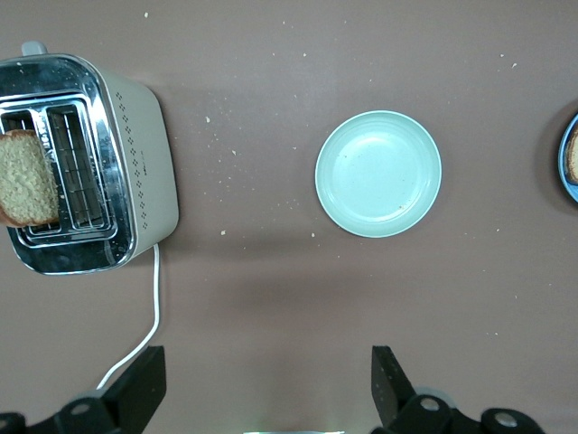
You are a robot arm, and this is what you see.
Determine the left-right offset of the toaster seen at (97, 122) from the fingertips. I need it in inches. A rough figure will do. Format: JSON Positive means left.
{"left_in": 8}

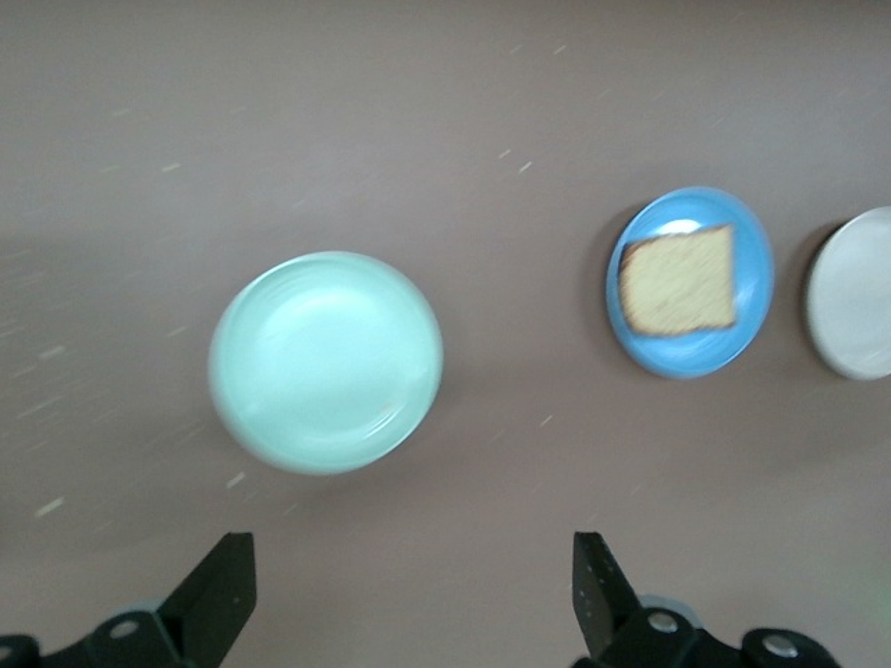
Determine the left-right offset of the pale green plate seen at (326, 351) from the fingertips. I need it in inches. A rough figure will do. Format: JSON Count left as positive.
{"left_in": 4}

